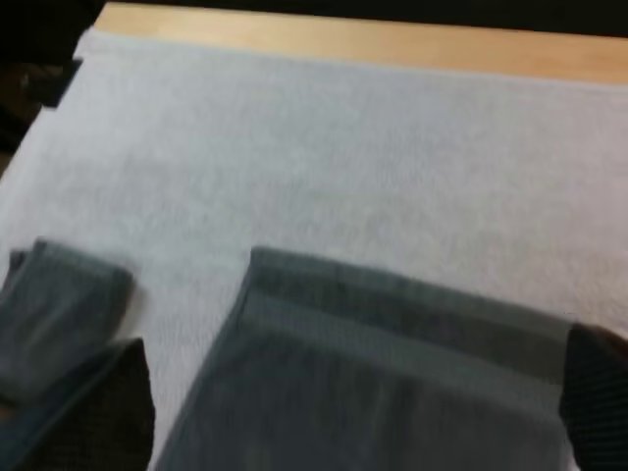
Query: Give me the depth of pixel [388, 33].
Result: 567 mm
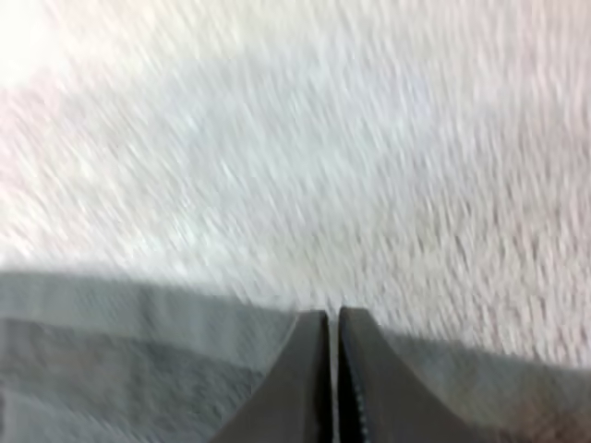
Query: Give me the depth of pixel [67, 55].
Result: 203 mm
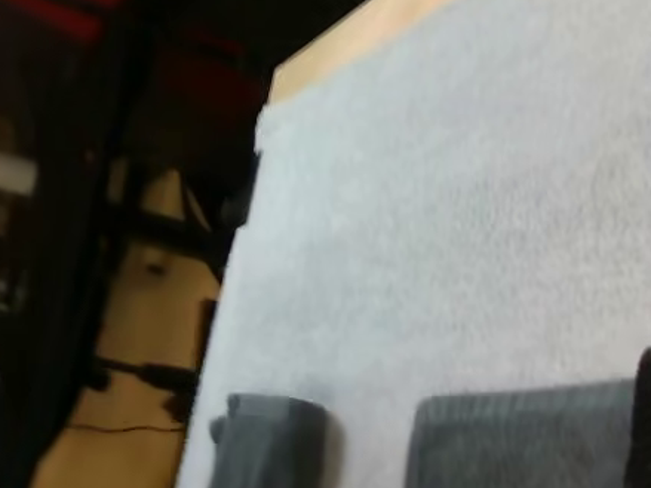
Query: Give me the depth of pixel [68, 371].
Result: 1227 mm
